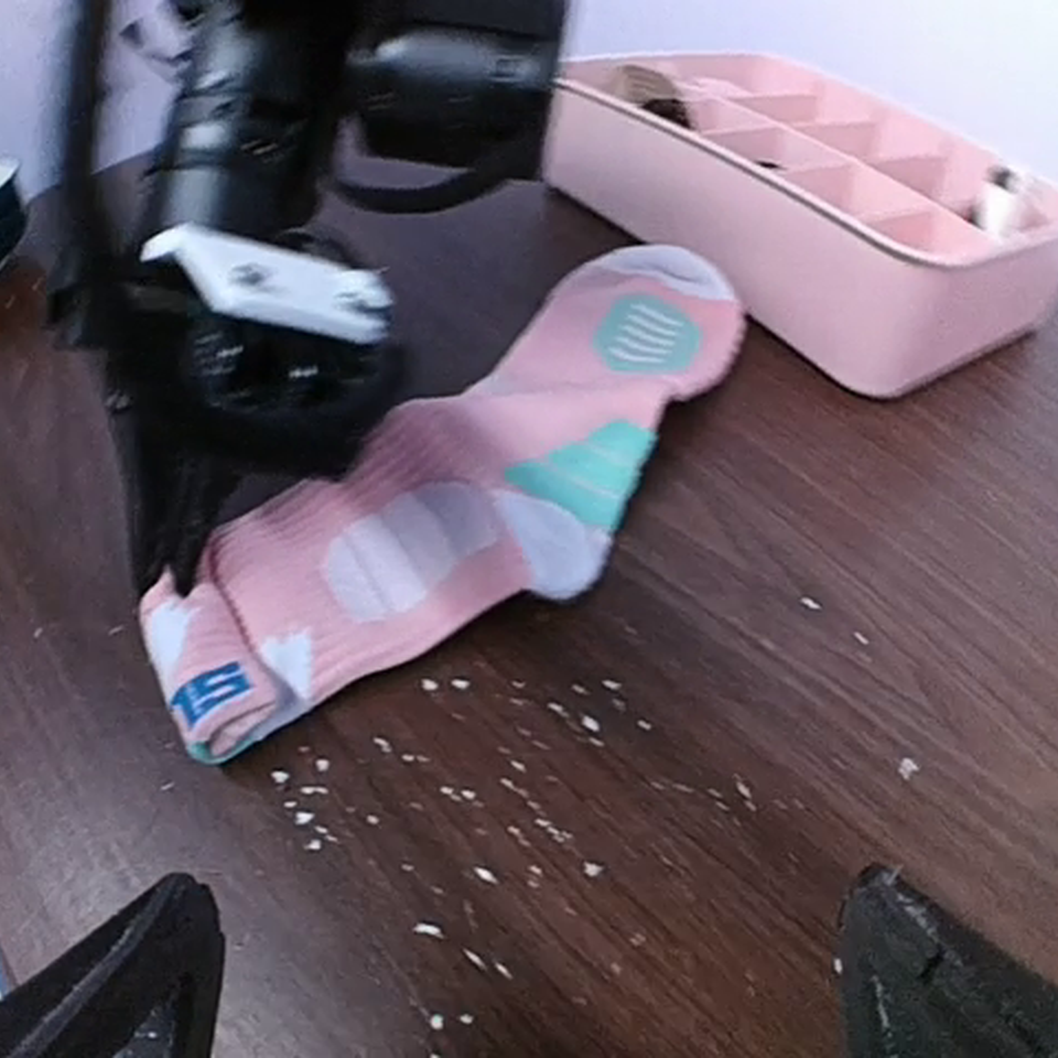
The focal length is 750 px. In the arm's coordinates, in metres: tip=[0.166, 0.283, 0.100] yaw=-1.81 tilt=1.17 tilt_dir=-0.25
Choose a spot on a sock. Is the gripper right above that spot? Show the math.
Sock: at (488, 494)
Going straight down, the gripper lands at: (520, 1002)
Error right in the picture ≈ -0.010 m
Error up in the picture ≈ 0.153 m
Picture right, in the arm's axes = (cos(yaw), sin(yaw)) = (cos(-1.81), sin(-1.81)) = (-0.237, -0.972)
Picture up, in the arm's axes = (-sin(yaw), cos(yaw)) = (0.972, -0.237)
Move = error right * picture right + error up * picture up = -0.010 * (-0.237, -0.972) + 0.153 * (0.972, -0.237) = (0.151, -0.027) m
Goal = tip + move = (0.166, 0.283) + (0.151, -0.027) = (0.317, 0.256) m
Length of the move = sqrt(0.151^2 + (-0.027)^2) = 0.153 m
Lined up (within 0.02 m)? 0.153 >= 0.02, so no
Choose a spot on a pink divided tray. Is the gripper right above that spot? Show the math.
Pink divided tray: at (741, 181)
Going straight down, the gripper lands at: (520, 1002)
Error right in the picture ≈ 0.106 m
Error up in the picture ≈ 0.306 m
Picture right, in the arm's axes = (cos(yaw), sin(yaw)) = (cos(-1.81), sin(-1.81)) = (-0.237, -0.972)
Picture up, in the arm's axes = (-sin(yaw), cos(yaw)) = (0.972, -0.237)
Move = error right * picture right + error up * picture up = 0.106 * (-0.237, -0.972) + 0.306 * (0.972, -0.237) = (0.272, -0.176) m
Goal = tip + move = (0.166, 0.283) + (0.272, -0.176) = (0.438, 0.107) m
Length of the move = sqrt(0.272^2 + (-0.176)^2) = 0.324 m
Lined up (within 0.02 m)? 0.324 >= 0.02, so no
